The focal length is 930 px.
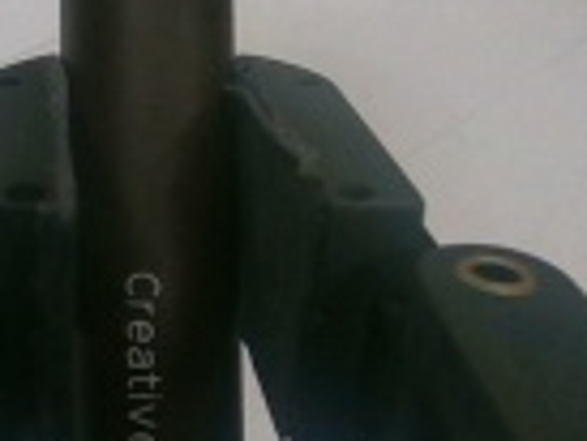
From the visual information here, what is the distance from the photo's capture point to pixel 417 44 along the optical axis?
12.81 inches

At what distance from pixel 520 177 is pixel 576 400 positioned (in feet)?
0.793

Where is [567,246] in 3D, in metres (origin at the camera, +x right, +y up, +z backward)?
(0.077, -0.008, -0.295)

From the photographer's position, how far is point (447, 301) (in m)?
0.078

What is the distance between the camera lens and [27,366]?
3.13 inches

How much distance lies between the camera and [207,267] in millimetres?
98

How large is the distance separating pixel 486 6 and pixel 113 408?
11.16 inches

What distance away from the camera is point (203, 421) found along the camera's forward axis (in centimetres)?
9.6

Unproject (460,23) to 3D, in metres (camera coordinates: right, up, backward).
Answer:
(0.054, 0.067, -0.338)

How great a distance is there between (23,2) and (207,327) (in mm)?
215

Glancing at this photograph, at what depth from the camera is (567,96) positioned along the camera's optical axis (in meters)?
0.333

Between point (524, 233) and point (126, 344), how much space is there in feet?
0.703

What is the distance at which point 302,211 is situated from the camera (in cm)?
8.6

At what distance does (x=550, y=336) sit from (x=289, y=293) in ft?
0.077

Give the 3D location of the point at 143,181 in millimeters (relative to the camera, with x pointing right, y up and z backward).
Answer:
(-16, 4, -96)

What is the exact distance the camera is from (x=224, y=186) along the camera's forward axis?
0.330 ft

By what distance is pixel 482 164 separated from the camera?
30.3 centimetres
